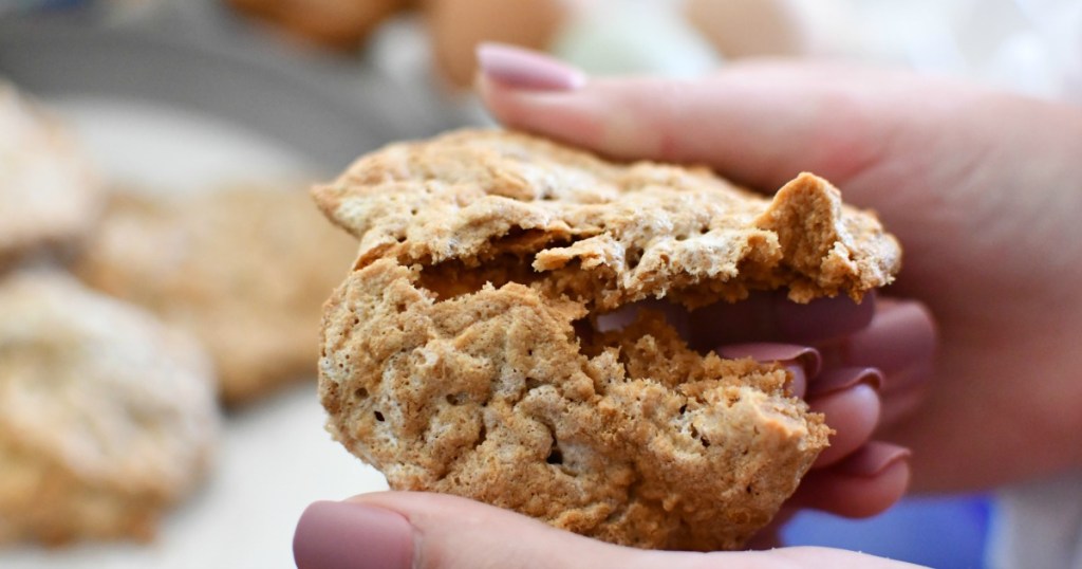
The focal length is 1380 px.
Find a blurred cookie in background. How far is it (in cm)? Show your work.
Pixel: (226, 274)
Endpoints: (100, 224), (319, 313)
Apparent span = sqrt((319 - 100)**2 + (313 - 224)**2) = 236 px
Real span ~ 4.8 cm
Depth = focal length * real span / apparent span = 1380 * 4.8 / 236 = 28.1 cm
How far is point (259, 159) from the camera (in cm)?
32.1
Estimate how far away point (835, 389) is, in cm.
15.9
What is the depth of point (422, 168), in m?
0.150
